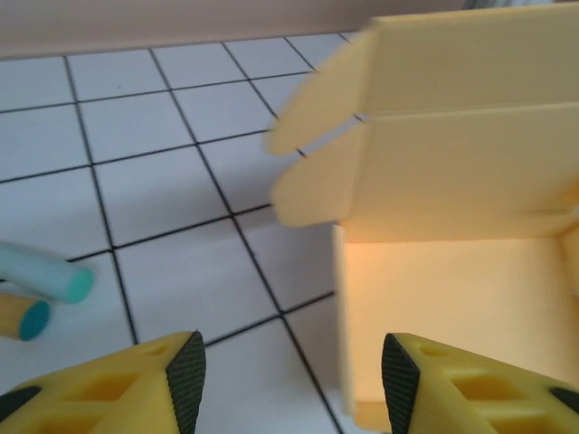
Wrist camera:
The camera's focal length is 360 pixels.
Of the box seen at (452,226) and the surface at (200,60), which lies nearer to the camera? The box seen at (452,226).
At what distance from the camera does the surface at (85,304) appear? 24.9 cm.
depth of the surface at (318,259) 30.2 cm.
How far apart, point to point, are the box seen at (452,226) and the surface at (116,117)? 34.0 cm.
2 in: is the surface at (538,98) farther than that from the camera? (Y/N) Y.
